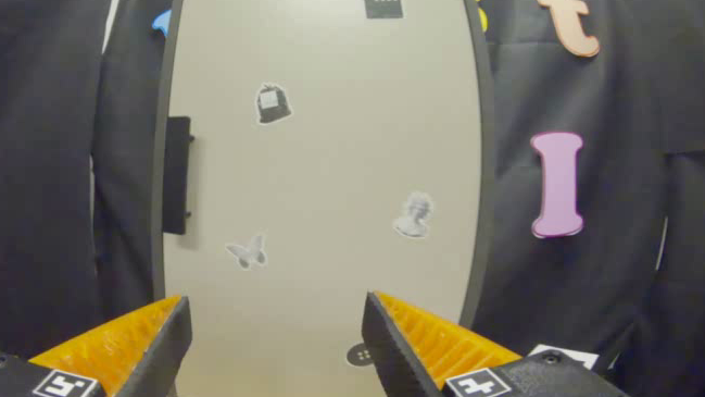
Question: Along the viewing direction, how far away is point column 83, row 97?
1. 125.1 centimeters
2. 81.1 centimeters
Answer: 2

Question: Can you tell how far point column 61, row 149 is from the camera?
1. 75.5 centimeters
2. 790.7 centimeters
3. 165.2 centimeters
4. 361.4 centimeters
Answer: 1

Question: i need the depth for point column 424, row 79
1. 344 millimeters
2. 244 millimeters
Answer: 1

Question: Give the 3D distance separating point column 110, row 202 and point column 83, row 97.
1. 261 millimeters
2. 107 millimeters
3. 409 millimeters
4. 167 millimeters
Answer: 3

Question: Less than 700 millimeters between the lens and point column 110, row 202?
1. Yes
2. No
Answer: 2

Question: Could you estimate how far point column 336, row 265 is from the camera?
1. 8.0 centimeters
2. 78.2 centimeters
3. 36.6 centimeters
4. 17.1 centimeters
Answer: 3

